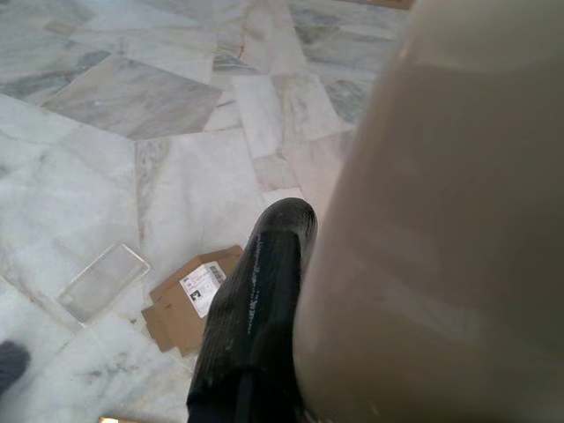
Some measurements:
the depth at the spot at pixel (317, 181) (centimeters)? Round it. 96
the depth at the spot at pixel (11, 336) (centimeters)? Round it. 67
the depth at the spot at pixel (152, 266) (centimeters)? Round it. 78
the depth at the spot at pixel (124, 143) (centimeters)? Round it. 95
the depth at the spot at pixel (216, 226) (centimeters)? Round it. 85
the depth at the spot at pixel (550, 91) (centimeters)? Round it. 12
